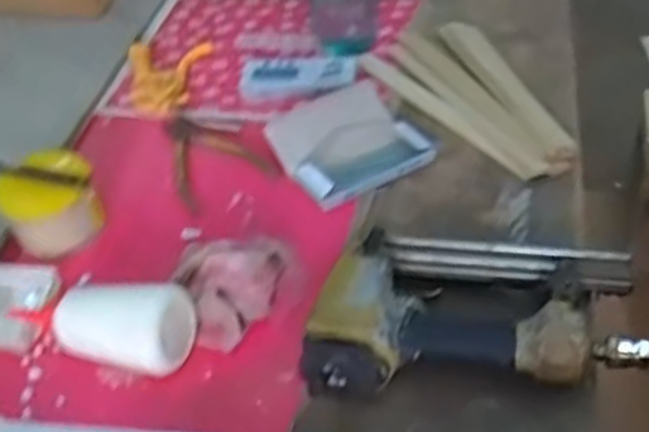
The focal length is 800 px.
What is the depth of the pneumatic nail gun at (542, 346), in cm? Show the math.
Endpoints: (320, 292), (630, 290)
Real size ~ 22.9 cm
Size in pixels = sqrt((630 - 320)**2 + (292 - 290)**2) = 310 px
Depth = focal length * real size / size in pixels = 800 * 22.9 / 310 = 59.1 cm
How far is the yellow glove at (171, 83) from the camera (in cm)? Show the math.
Endpoints: (128, 50), (213, 50)
Real size ~ 9.4 cm
Size in pixels = 213 - 128 = 85 px
Depth = focal length * real size / size in pixels = 800 * 9.4 / 85 = 88.5 cm
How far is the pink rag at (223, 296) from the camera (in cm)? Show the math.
Endpoints: (170, 279), (280, 279)
Real size ~ 8.7 cm
Size in pixels = 280 - 170 = 110 px
Depth = focal length * real size / size in pixels = 800 * 8.7 / 110 = 63.3 cm
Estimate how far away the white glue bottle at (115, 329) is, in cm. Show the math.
Endpoints: (52, 329), (196, 329)
Real size ~ 11.1 cm
Size in pixels = 196 - 52 = 144 px
Depth = focal length * real size / size in pixels = 800 * 11.1 / 144 = 61.7 cm
